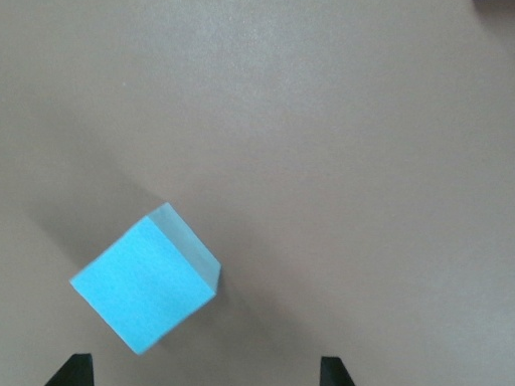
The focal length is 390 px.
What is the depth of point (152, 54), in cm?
25.3
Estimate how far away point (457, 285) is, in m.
0.285
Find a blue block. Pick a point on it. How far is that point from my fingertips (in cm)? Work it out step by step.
Where the fingertips would meet: pixel (210, 365), depth ≈ 16.4 cm
Blue block: pixel (156, 276), depth ≈ 21.7 cm
Ahead = object depth - fingertip depth = 21.7 - 16.4 = 5.3 cm
Right of the fingertips ≈ -3.3 cm
Down from the fingertips ≈ -3.0 cm
Total distance = sqrt(ahead^2 + right^2 + down^2) = sqrt(5.3^2 + (-3.3)^2 + (-3.0)^2) = 6.9 cm
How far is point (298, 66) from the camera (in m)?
0.255
